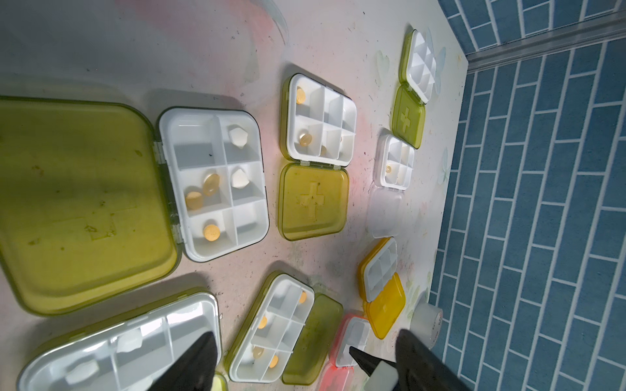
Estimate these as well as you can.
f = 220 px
**Question:** Tell me the distance from the viewpoint to pixel (511, 104).
a. 267 mm b. 537 mm c. 379 mm
**Answer:** b. 537 mm

**Question:** Which is farther from the spot the photo was taken from, pixel (266, 15) or pixel (98, 71)?
a. pixel (266, 15) b. pixel (98, 71)
**Answer:** a. pixel (266, 15)

**Question:** Taking pixel (387, 81) as the closer one, how much farther is pixel (478, 135)?
a. 279 mm b. 171 mm
**Answer:** a. 279 mm

